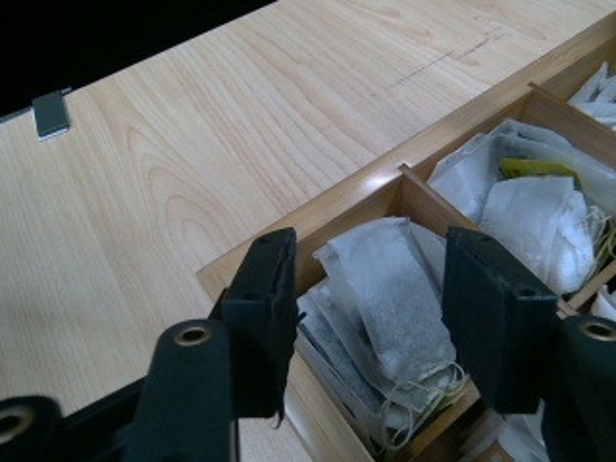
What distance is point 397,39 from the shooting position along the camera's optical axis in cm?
31.4

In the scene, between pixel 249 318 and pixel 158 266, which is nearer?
pixel 249 318

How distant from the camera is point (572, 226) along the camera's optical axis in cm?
13.1

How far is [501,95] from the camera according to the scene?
162 mm

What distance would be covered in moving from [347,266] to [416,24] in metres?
0.26

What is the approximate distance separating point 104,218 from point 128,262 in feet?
0.12

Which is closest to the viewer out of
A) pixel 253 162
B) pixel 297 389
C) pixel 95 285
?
pixel 297 389

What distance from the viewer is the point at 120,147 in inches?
11.27

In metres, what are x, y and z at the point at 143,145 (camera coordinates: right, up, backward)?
(-0.108, 0.057, -0.284)

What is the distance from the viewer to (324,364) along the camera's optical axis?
0.441 feet

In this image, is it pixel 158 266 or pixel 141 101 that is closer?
pixel 158 266

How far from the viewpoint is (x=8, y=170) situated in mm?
288

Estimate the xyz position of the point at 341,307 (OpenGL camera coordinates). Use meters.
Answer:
(0.012, -0.026, -0.142)

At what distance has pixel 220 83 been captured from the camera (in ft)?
1.02

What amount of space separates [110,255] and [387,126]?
0.594 feet

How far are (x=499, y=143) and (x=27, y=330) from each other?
24.1 centimetres

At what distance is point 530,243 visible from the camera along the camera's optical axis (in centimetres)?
13.7

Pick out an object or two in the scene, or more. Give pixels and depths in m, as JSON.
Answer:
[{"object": "white paper tea bag", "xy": [391, 289], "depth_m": 0.140}]
